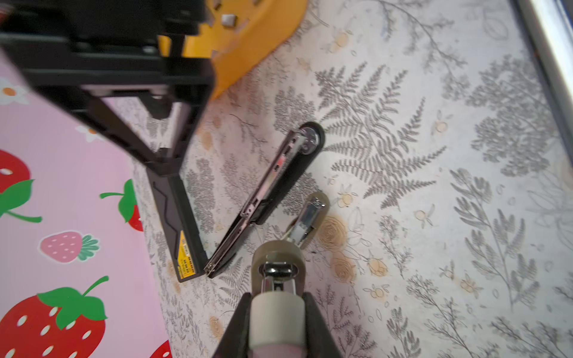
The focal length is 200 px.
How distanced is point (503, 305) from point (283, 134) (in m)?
0.251

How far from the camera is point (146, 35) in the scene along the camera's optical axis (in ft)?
0.249

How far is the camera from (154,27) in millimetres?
75

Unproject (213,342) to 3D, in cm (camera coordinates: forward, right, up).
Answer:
(40.3, -12.9, -29.1)

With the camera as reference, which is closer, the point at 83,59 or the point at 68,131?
the point at 83,59

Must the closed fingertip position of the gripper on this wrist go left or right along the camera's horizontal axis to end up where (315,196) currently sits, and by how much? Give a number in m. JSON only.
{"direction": "right", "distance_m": 0.044}

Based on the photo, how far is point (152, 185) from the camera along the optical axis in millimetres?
433

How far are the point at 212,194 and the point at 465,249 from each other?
337 millimetres

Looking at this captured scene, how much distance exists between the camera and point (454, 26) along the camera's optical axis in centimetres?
15.9

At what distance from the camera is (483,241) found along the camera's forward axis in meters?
0.162

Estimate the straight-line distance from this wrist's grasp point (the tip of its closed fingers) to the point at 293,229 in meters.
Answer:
0.149

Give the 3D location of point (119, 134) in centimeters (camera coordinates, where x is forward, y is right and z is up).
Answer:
(10.0, -7.9, 2.5)

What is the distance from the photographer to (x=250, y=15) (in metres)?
0.265

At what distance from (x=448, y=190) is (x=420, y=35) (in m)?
0.126

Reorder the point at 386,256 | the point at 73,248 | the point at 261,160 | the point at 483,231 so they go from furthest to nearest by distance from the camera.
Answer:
the point at 73,248, the point at 261,160, the point at 386,256, the point at 483,231

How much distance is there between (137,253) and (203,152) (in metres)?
0.393

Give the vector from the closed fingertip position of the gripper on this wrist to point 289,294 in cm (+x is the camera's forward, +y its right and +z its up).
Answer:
(-1.7, 0.5, 1.2)

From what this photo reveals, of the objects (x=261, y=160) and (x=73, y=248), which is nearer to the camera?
(x=261, y=160)

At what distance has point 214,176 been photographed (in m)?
0.350

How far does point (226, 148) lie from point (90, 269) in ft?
1.515

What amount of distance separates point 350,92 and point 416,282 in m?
0.188

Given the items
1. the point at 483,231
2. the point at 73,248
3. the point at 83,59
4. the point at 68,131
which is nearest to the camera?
the point at 83,59

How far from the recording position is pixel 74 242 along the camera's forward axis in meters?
0.469

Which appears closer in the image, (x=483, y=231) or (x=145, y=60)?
(x=145, y=60)

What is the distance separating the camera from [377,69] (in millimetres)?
192

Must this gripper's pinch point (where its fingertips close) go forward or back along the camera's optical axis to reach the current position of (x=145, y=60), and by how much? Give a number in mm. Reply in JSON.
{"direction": "back", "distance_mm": 18}

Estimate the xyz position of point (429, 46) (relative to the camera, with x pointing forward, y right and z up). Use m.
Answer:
(0.169, 0.128, 0.111)
